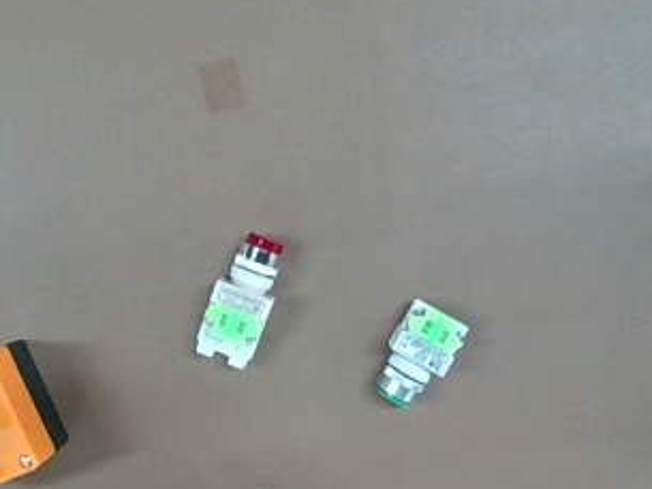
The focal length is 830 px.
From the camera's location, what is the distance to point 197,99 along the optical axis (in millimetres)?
529

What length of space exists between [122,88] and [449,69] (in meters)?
0.203

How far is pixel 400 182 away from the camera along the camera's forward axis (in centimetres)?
53.2

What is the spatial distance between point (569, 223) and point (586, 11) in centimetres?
12.7

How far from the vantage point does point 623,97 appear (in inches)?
20.97

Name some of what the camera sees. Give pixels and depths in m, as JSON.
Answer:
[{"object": "red button", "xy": [244, 295], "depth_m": 0.508}]

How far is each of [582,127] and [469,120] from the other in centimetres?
7.0

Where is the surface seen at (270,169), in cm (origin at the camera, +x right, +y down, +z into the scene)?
(-3.6, -4.6, 53.1)

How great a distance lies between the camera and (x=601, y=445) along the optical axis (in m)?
0.538

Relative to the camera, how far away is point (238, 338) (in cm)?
50.8

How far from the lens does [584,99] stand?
1.747ft

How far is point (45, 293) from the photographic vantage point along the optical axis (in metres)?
0.532

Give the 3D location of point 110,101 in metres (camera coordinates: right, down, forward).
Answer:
(-0.136, -0.089, 0.529)

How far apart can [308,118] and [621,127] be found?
0.192 meters

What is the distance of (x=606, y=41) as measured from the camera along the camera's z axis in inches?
20.93
